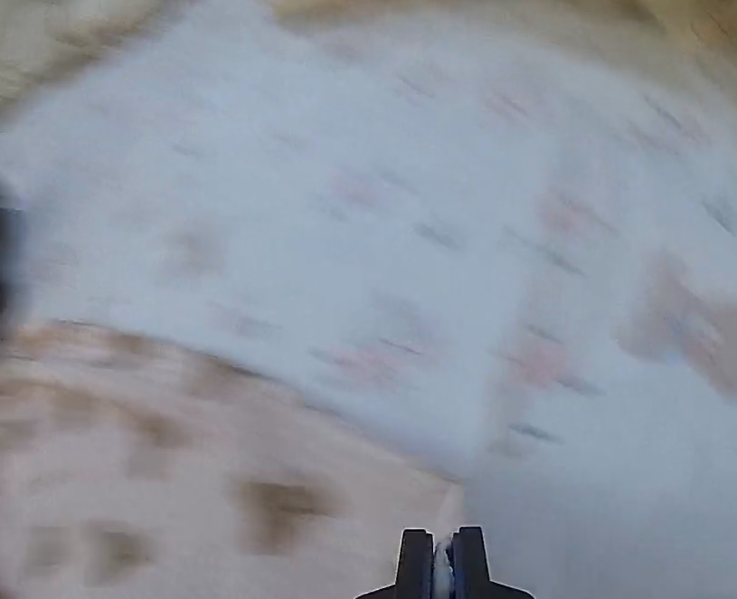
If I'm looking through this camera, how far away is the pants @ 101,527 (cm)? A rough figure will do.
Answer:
25cm
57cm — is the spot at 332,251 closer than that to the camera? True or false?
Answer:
true
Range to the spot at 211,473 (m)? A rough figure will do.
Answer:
0.24m
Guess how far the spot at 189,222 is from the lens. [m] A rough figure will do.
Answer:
0.38m
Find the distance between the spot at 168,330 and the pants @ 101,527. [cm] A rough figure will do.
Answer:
12cm
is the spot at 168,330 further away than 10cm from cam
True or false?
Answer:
true
